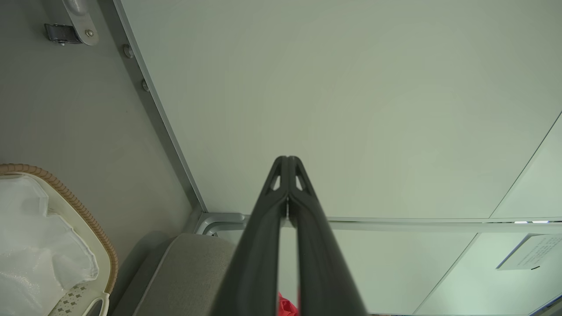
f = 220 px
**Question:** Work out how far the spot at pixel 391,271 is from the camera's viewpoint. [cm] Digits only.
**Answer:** 104.8

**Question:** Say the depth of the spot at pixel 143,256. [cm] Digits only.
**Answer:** 64.6

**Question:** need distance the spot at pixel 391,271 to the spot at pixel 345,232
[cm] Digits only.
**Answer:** 40.2

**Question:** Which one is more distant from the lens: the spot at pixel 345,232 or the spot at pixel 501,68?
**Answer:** spot at pixel 345,232

